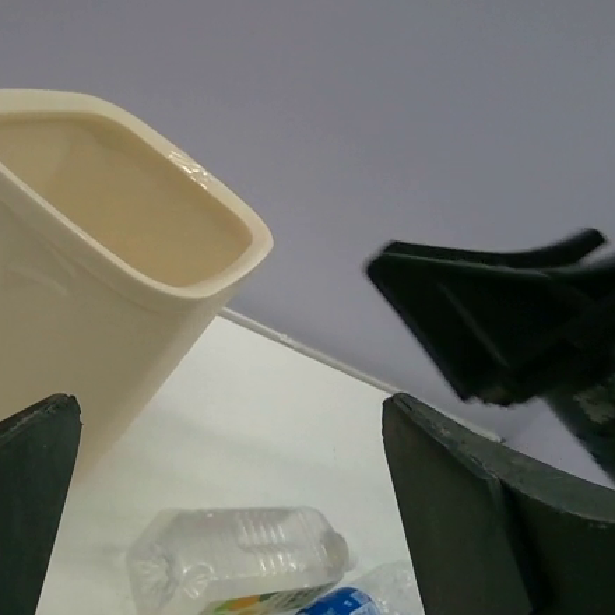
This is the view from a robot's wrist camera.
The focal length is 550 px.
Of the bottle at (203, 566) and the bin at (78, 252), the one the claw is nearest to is the bin.
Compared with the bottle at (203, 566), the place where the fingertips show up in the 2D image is higher.
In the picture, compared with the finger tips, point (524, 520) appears lower.
